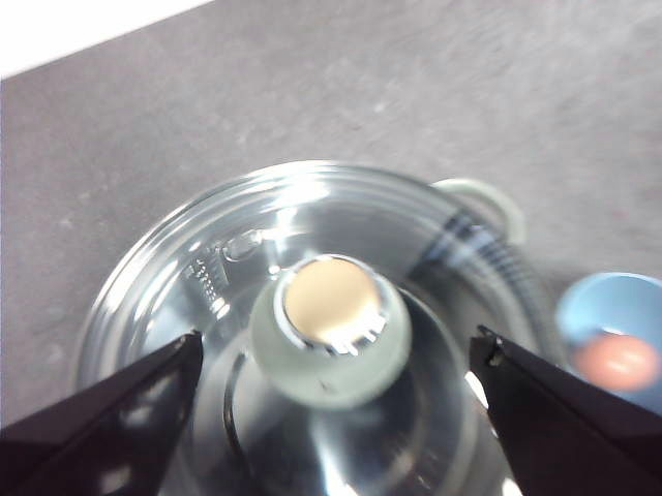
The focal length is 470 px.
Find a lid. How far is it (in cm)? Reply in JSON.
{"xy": [421, 266], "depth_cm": 30.7}
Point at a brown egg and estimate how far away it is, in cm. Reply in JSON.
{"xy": [619, 362], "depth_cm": 34.2}
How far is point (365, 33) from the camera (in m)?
0.585
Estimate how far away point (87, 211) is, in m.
0.436
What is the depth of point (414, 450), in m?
0.308
